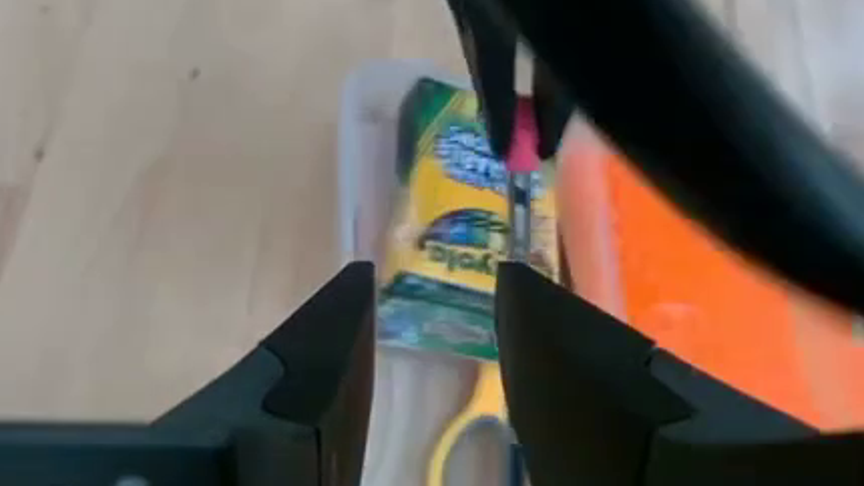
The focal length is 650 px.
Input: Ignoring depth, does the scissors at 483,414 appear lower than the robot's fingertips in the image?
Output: yes
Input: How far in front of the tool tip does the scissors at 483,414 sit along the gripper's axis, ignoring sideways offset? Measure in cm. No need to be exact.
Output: 13 centimeters
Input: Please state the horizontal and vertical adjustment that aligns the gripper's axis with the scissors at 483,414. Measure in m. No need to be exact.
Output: 0.04 meters right / 0.13 meters down
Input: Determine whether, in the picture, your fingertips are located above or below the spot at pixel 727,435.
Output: above
